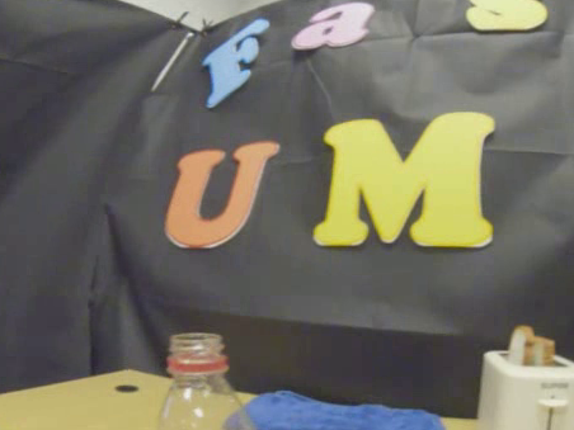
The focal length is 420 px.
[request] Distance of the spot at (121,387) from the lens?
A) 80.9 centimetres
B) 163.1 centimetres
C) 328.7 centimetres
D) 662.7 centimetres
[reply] A
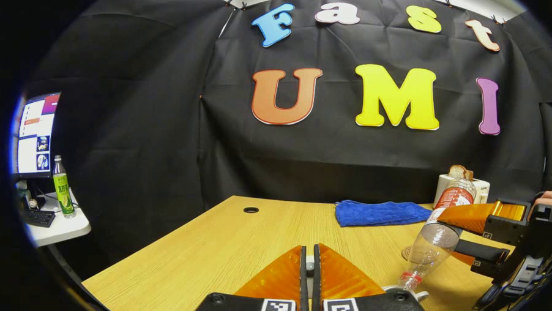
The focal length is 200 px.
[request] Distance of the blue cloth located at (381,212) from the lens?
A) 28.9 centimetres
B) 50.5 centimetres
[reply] B
